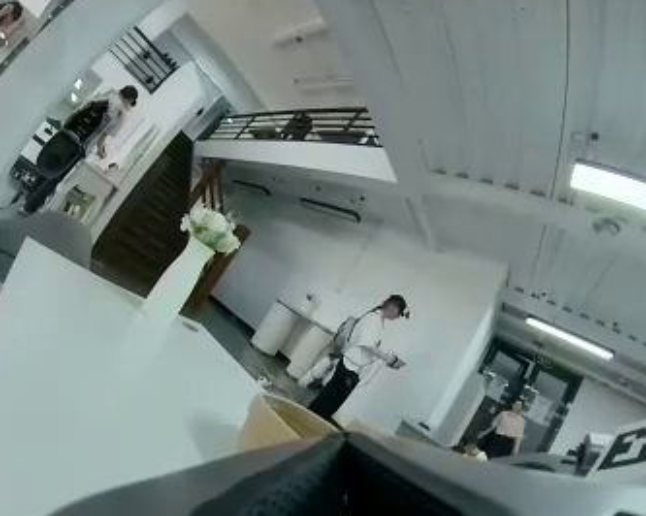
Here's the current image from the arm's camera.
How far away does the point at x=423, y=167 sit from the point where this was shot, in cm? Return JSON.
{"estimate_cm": 273.6}
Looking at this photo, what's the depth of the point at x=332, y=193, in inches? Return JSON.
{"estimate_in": 172.8}
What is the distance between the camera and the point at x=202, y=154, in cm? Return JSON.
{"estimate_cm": 573.2}
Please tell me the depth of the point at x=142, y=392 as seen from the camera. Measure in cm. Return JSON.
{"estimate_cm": 36.0}
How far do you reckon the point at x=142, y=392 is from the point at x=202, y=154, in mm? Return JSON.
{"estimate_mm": 6262}
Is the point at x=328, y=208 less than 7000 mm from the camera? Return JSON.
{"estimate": true}
